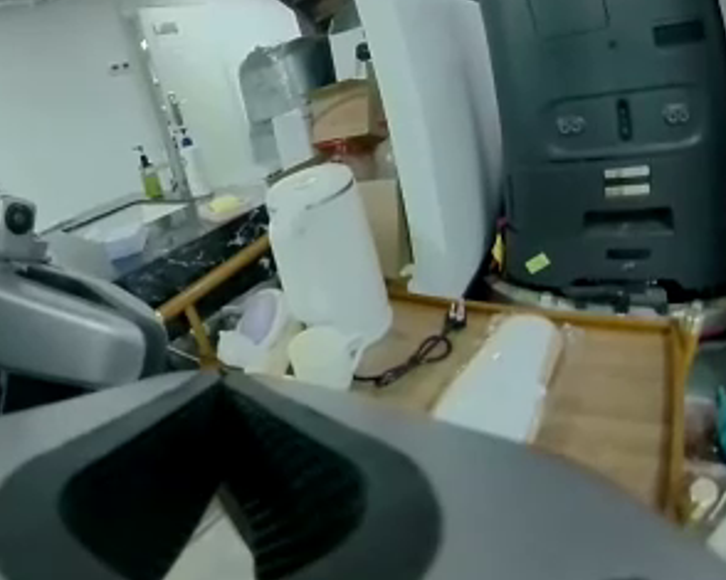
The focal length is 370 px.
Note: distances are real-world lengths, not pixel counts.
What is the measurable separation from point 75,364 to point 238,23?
172.24 inches

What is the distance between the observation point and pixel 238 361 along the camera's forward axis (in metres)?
0.59

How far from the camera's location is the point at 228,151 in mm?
3377

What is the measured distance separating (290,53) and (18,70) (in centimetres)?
224.9

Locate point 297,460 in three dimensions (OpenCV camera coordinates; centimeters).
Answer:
(-1.4, 4.1, 8.9)

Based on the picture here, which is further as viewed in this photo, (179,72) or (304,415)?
(179,72)

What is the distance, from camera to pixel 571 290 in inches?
38.39

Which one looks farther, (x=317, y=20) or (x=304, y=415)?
(x=317, y=20)

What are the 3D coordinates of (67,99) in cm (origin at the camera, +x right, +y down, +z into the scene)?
(-230.2, -147.2, 207.9)

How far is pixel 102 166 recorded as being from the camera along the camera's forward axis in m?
2.44

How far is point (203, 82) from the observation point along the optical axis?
3.04 meters

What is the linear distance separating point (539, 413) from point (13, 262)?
0.47 meters

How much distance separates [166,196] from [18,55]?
2475 millimetres

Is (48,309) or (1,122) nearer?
(48,309)

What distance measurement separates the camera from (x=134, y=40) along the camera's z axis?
241.0 cm

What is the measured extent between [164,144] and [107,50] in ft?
3.37

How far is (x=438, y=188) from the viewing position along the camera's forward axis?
0.91m

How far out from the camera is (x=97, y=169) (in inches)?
94.94

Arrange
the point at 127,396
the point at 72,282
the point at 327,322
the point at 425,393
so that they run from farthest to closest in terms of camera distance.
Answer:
the point at 327,322
the point at 425,393
the point at 72,282
the point at 127,396

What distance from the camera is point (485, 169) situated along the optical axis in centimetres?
123.2

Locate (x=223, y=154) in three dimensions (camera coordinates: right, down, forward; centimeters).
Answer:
(-133.9, -132.9, 334.0)

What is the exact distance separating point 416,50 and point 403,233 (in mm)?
456

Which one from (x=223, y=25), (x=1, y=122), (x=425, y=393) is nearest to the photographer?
(x=425, y=393)
